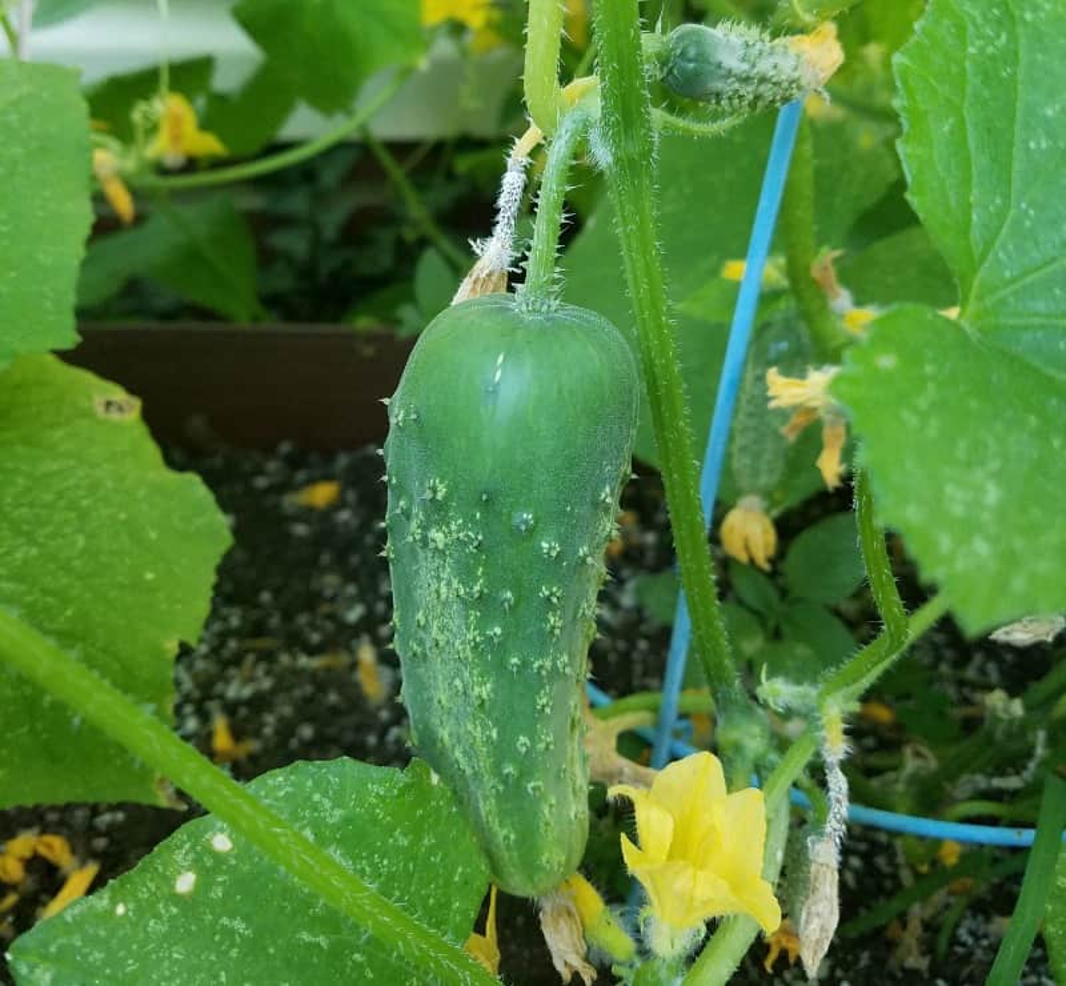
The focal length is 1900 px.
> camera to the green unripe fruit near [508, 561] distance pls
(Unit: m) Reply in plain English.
Its depth is about 0.347 m.
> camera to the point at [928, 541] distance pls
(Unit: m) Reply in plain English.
Its depth is about 0.300 m.
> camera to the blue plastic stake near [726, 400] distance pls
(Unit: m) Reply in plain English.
Its depth is about 0.411 m.
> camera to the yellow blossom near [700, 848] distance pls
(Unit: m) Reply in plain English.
Its depth is about 0.360 m.
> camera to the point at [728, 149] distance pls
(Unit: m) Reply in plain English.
Its depth is about 0.549 m.
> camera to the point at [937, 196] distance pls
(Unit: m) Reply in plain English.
Its depth is about 0.336 m.
